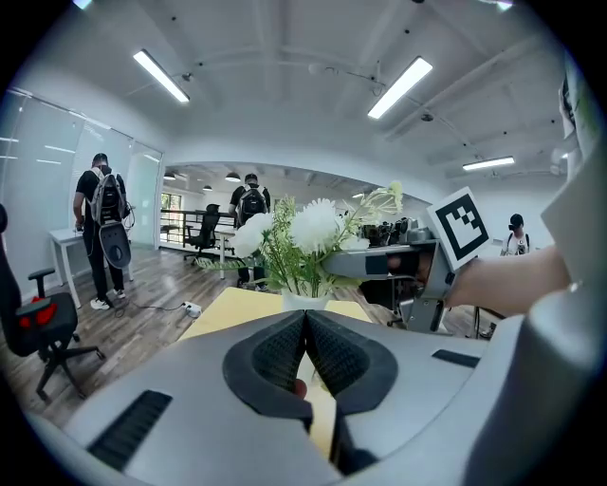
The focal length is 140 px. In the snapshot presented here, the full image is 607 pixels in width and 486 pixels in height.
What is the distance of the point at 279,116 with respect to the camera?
285.0cm

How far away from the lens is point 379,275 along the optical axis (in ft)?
0.436

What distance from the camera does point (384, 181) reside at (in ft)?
11.234

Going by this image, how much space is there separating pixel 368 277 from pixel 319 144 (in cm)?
378.6

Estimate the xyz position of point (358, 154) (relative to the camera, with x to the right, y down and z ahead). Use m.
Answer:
(1.366, -2.195, 3.248)

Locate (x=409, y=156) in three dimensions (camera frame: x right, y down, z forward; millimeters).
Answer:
(3122, -2521, 3413)

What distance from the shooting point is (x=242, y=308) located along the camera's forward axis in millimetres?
495

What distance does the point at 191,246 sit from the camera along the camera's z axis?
10.224ft

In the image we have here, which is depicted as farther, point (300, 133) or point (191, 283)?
point (300, 133)

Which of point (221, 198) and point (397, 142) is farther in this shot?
point (221, 198)

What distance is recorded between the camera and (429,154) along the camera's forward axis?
326.4 cm

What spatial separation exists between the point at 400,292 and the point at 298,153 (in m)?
3.620

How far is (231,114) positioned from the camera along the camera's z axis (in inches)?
105.68

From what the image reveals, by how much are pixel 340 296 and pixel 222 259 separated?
2.018 meters

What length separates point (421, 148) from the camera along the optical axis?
319.3 centimetres

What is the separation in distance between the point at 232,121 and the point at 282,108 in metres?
1.265

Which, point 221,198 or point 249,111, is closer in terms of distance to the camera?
point 249,111
